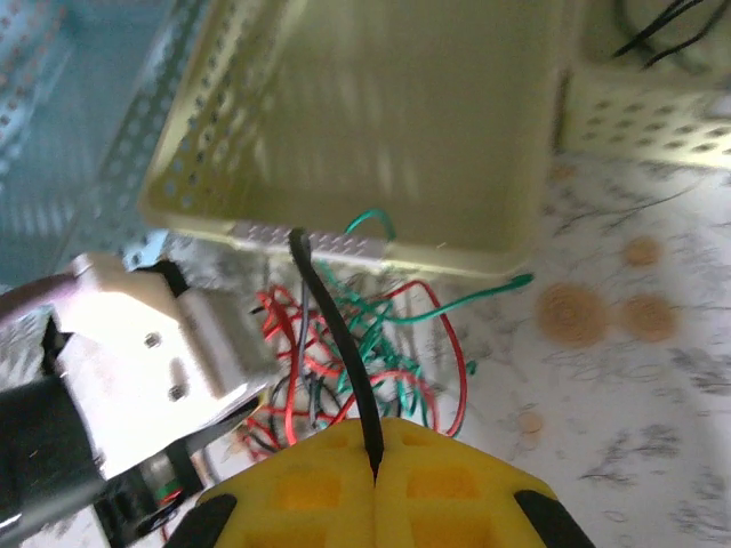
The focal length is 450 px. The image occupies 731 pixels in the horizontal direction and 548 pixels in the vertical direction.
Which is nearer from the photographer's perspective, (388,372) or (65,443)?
(65,443)

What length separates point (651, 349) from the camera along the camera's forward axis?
24.2 centimetres

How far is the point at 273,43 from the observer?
0.35m

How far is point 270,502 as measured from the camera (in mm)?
63

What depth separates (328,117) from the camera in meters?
0.33

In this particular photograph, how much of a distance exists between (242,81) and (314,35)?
0.271 ft

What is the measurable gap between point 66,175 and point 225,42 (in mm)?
196

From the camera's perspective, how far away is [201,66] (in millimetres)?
273

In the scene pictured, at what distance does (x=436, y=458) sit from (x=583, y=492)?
8.07 inches

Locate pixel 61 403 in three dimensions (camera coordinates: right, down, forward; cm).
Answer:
(-11.9, 5.0, 17.1)

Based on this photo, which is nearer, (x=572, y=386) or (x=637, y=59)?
(x=572, y=386)

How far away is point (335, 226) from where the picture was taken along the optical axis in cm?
30.5

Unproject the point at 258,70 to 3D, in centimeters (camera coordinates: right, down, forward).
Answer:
(-8.3, -15.3, 33.4)

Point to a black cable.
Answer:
[338,331]

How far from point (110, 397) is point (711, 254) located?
0.30 meters

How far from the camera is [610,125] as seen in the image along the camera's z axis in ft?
0.79

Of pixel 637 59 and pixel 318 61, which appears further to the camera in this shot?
pixel 318 61

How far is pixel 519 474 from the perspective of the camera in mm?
68
